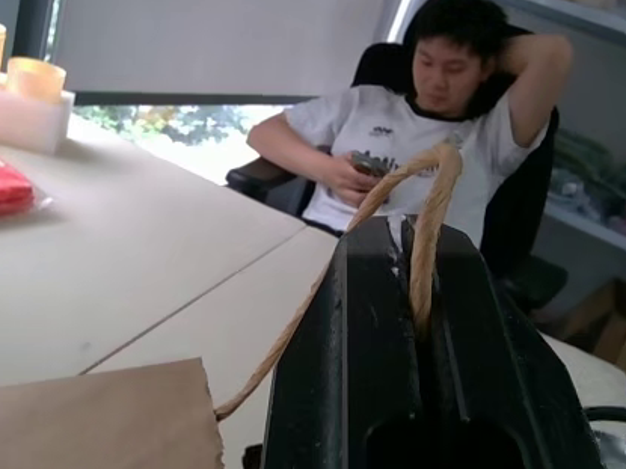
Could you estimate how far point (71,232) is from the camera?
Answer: 0.54 m.
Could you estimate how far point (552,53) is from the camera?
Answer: 1.04 m.
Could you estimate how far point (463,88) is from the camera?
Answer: 1.14 m.
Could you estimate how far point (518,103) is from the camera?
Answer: 1.09 m.
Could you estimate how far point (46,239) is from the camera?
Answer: 0.51 m.
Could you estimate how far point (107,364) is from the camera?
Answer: 0.40 m.
